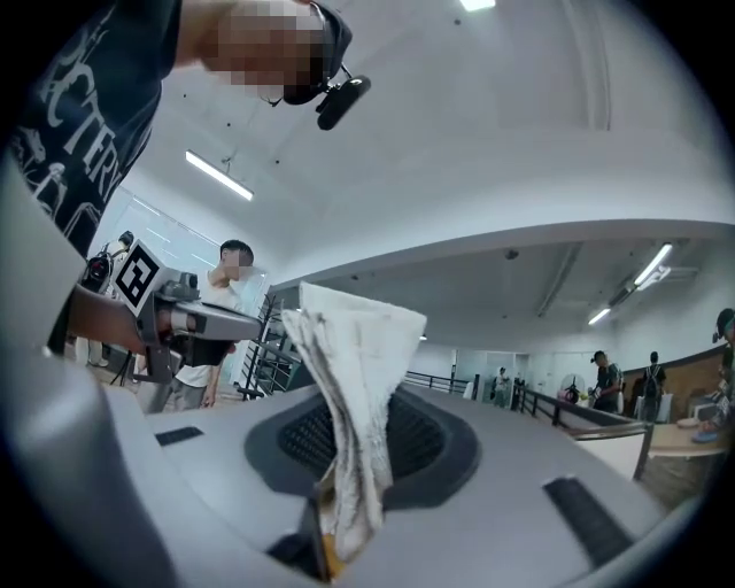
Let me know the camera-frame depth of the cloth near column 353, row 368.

approx. 0.090 m

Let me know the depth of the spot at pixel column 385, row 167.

approx. 2.115 m

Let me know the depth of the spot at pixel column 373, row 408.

approx. 0.085 m

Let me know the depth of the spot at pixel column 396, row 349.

approx. 0.103 m

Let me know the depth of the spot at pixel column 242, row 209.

approx. 2.755 m

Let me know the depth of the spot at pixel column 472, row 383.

approx. 3.957 m

